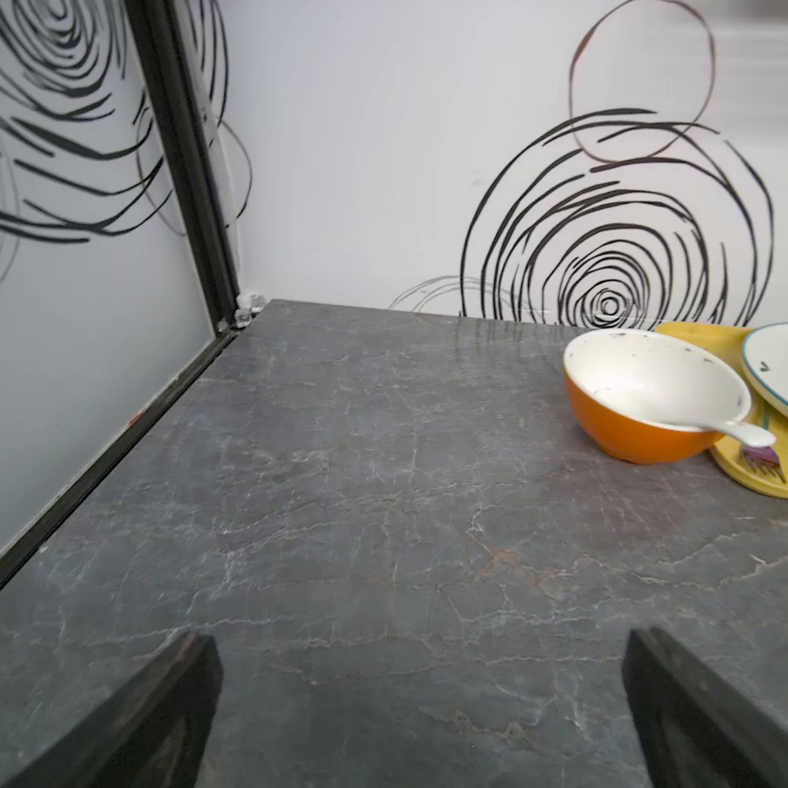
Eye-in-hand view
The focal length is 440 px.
Input: How much left-right adjustment before the fingers are lined up with the fork?
Output: To line the gripper up with the fork, it needs to move 23.7 centimetres to the right.
Input: What's the range from the camera to the fork?
Output: Looking through the camera, the fork is about 30.3 centimetres away.
